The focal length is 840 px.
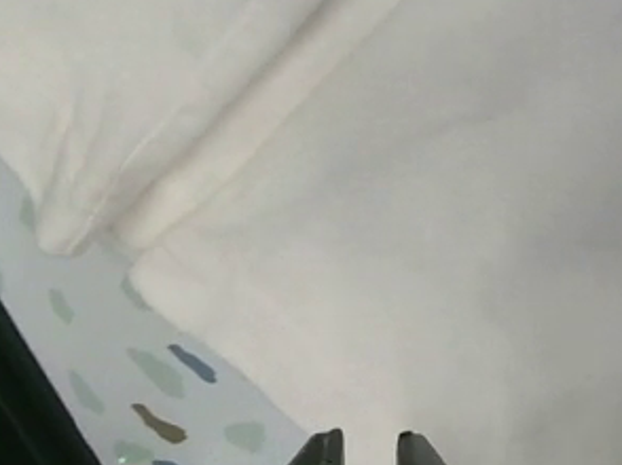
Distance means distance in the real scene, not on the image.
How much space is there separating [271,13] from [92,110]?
5.7cm

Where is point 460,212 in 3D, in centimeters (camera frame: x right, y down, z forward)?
(3.2, -0.4, 18.0)

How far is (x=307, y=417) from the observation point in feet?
0.758

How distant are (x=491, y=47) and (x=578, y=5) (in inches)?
0.69

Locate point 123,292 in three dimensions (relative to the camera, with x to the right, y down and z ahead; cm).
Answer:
(-5.2, 1.7, 23.7)

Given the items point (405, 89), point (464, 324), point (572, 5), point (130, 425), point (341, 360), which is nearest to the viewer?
point (572, 5)

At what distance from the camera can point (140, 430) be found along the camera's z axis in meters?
0.266

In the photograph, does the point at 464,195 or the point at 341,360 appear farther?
the point at 341,360

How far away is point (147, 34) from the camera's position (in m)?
0.193

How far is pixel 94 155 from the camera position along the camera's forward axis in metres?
0.217

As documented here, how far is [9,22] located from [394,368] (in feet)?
0.404

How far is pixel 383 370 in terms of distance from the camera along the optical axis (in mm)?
211

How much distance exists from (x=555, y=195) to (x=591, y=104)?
0.020m

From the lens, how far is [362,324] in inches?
8.13

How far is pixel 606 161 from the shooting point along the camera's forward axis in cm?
16.1

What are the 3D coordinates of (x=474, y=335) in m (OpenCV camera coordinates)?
(0.039, 0.024, 0.194)

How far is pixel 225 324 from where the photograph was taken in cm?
22.7

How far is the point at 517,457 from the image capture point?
0.206 metres

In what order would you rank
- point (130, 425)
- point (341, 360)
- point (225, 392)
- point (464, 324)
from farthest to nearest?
point (130, 425) > point (225, 392) > point (341, 360) > point (464, 324)

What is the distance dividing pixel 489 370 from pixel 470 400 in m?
0.011

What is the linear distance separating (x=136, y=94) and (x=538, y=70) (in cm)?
9.3

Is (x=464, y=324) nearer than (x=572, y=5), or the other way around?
(x=572, y=5)
